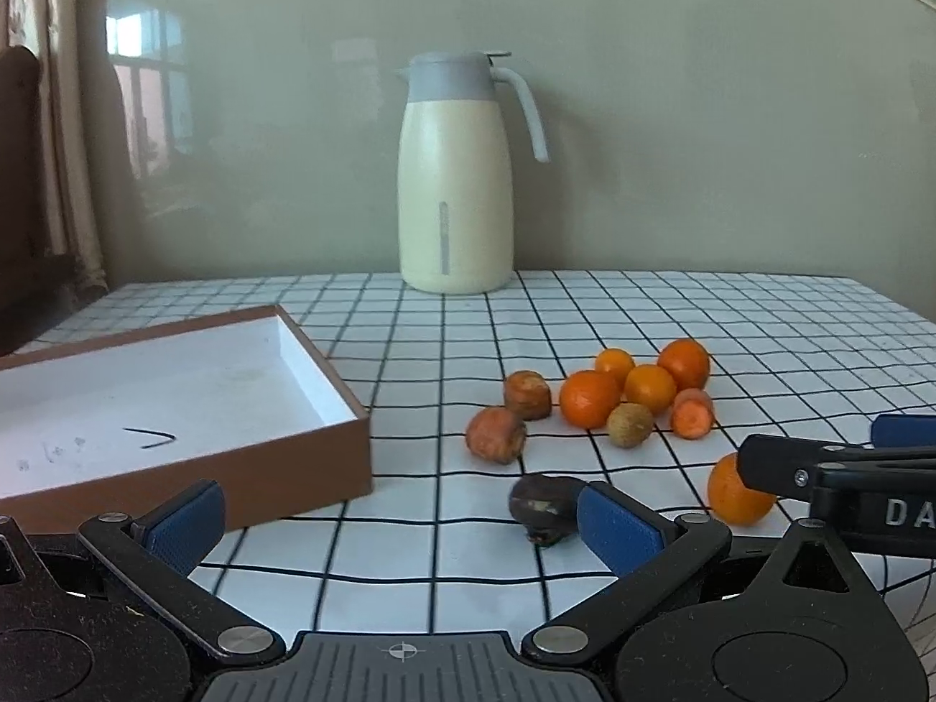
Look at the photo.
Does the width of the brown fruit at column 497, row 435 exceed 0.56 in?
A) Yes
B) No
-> A
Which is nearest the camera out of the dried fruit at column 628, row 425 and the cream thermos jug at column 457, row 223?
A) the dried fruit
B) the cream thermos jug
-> A
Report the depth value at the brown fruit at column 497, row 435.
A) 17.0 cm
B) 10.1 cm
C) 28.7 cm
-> C
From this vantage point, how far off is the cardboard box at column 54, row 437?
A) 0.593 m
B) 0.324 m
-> B
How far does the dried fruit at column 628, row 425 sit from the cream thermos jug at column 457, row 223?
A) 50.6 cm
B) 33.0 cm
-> B
